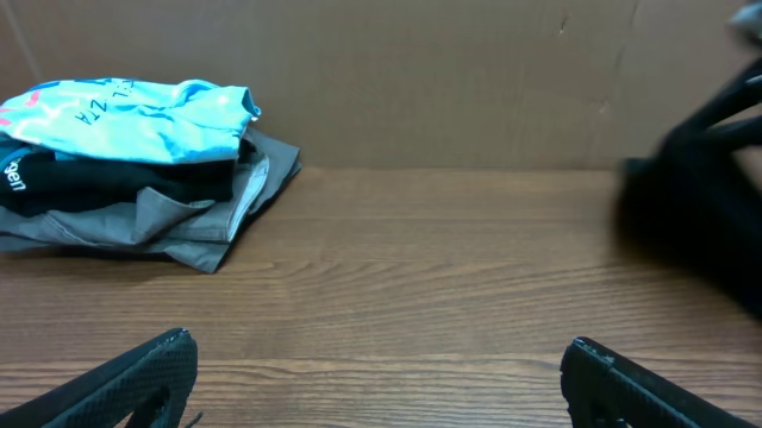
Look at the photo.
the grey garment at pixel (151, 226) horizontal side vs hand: Left
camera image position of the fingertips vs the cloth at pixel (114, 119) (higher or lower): Lower
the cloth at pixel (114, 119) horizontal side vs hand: Left
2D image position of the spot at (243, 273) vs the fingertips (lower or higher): Higher
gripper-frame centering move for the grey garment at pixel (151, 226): Left by 20.5 centimeters, down by 8.6 centimeters
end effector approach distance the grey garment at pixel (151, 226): 23.0 centimeters
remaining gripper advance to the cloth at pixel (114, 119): 30.8 centimeters
